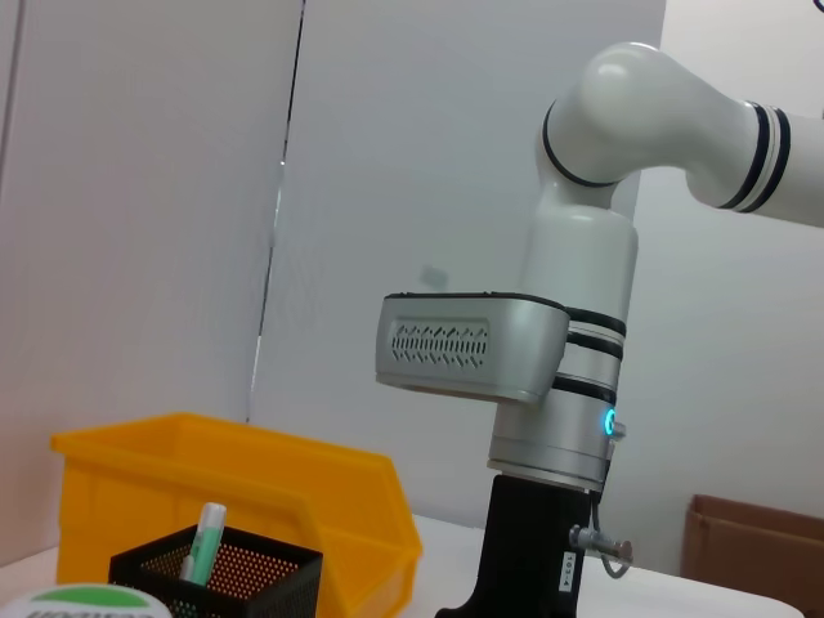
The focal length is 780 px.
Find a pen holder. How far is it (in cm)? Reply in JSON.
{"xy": [247, 573], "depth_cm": 39.8}
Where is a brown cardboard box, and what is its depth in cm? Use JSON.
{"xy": [748, 547], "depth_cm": 222.9}
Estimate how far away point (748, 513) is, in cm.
241.8
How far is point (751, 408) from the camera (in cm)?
257.5
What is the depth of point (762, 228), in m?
2.558
